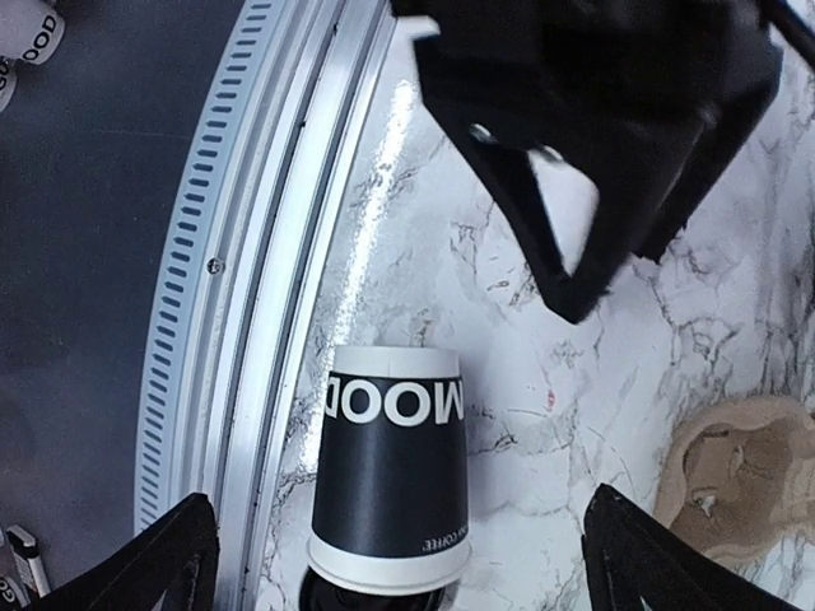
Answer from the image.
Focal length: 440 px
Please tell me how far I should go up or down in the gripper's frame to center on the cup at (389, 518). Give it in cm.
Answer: The TCP, moving up or down in the gripper frame to center on the cup at (389, 518), needs to go 6.6 cm down.
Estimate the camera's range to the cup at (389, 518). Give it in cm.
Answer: Looks like 16.8 cm.
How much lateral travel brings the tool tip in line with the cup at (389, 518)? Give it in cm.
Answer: 0.4 cm left to line up with the cup at (389, 518).
